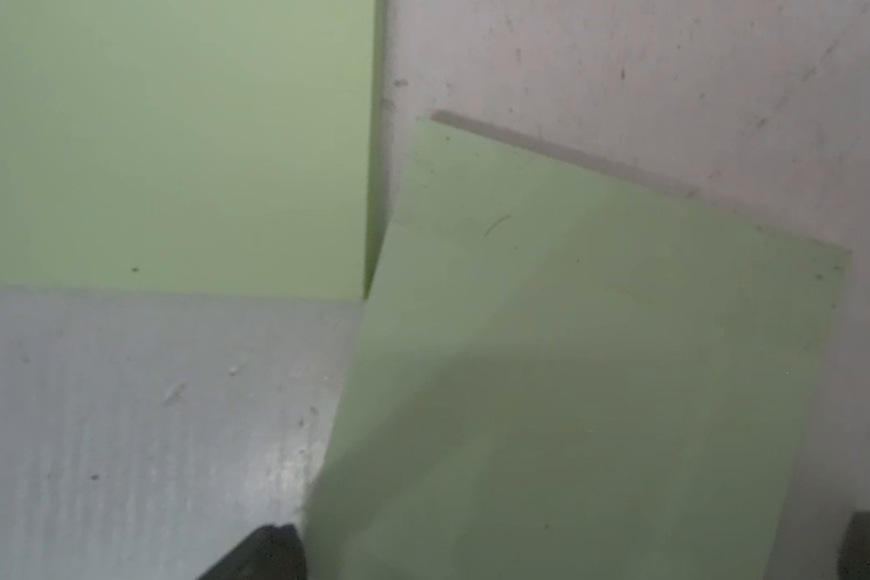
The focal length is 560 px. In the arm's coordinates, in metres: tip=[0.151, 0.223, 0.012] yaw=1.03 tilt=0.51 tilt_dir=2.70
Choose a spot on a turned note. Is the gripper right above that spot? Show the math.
Turned note: pixel (571, 416)
Spot straight below the gripper: (549, 532)
Offset right in the image ≈ 0.003 m
Offset up in the image ≈ 0.018 m
Image right, in the arm's axes = (cos(yaw), sin(yaw)) = (cos(1.03), sin(1.03)) = (0.515, 0.857)
Image up, in the arm's axes = (-sin(yaw), cos(yaw)) = (-0.857, 0.515)
Move = offset right × image right + offset up × image up = 0.003 × (0.515, 0.857) + 0.018 × (-0.857, 0.515) = (-0.014, 0.012) m
Goal = tip + move = (0.151, 0.223) + (-0.014, 0.012) = (0.137, 0.235) m
Length of the move = √((-0.014)² + 0.012²) = 0.018 m
Lined up (within 0.02 m)? 0.018 < 0.02, so yes
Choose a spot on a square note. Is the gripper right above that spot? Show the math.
Square note: pixel (165, 65)
Spot straight below the gripper: (549, 532)
Offset right in the image ≈ -0.070 m
Offset up in the image ≈ 0.076 m
Image right, in the arm's axes = (cos(yaw), sin(yaw)) = (cos(1.03), sin(1.03)) = (0.515, 0.857)
Image up, in the arm's axes = (-sin(yaw), cos(yaw)) = (-0.857, 0.515)
Move = offset right × image right + offset up × image up = -0.070 × (0.515, 0.857) + 0.076 × (-0.857, 0.515) = (-0.101, -0.021) m
Goal = tip + move = (0.151, 0.223) + (-0.101, -0.021) = (0.050, 0.202) m
Length of the move = √((-0.101)² + (-0.021)²) = 0.103 m
Lined up (within 0.02 m)? 0.103 ≥ 0.02, so no
